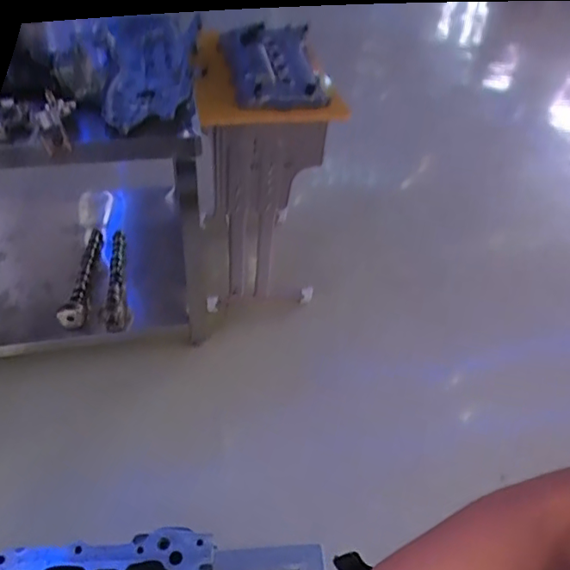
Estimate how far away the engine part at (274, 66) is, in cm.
154.8
